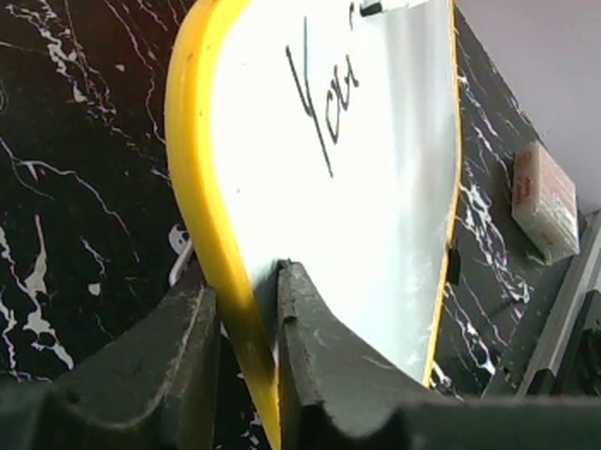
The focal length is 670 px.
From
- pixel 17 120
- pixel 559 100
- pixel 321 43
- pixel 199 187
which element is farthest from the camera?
pixel 559 100

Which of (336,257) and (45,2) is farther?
(45,2)

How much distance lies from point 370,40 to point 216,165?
125 mm

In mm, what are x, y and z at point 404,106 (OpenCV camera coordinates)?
(43, -49, 277)

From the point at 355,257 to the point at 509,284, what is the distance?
0.389 metres

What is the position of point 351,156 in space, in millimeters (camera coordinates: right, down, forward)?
(15, -21, 201)

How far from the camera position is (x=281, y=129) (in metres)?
0.145

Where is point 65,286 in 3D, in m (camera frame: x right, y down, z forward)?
(-0.095, 0.025, 0.266)

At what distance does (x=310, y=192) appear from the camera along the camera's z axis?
166mm

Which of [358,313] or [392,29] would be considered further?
[392,29]

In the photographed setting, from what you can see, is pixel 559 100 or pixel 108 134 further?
pixel 559 100

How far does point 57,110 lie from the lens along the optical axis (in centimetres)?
29.7

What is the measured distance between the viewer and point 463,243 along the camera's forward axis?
535 millimetres

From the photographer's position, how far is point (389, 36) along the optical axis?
24.4cm

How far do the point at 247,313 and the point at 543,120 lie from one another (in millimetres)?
774

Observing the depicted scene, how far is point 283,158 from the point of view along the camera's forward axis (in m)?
0.146

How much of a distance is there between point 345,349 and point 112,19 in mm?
303

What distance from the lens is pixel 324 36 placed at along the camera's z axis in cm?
17.3

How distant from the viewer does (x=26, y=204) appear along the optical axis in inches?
10.54

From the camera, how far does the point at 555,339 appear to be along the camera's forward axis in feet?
1.879

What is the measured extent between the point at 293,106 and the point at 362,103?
6.5cm

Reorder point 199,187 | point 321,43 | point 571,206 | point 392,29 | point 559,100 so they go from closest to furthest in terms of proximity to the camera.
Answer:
1. point 199,187
2. point 321,43
3. point 392,29
4. point 571,206
5. point 559,100

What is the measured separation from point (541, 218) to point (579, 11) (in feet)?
0.958
